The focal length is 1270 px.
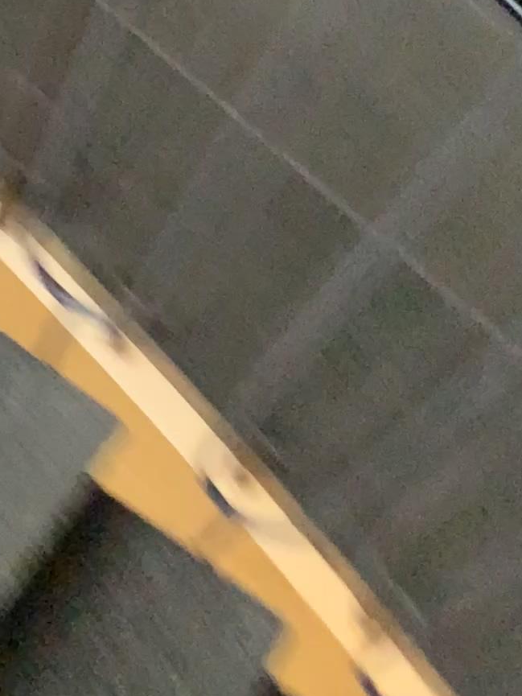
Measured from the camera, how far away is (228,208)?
2159 mm

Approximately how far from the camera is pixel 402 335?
7.10 feet

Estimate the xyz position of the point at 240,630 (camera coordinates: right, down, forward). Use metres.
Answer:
(-0.03, 0.32, 1.49)

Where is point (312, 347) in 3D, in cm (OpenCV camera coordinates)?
(8, 0, 202)

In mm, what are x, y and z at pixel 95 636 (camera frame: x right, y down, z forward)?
(-183, 316, 1414)

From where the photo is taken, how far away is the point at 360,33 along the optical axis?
2.56m

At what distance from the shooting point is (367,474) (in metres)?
1.96

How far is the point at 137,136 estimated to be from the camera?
7.24ft

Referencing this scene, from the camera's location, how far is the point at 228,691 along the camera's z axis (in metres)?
1.44

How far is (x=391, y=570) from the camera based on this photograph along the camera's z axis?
1.97 m

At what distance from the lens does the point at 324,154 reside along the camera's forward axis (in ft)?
7.84

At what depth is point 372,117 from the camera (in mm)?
2463

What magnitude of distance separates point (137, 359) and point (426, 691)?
0.66 meters
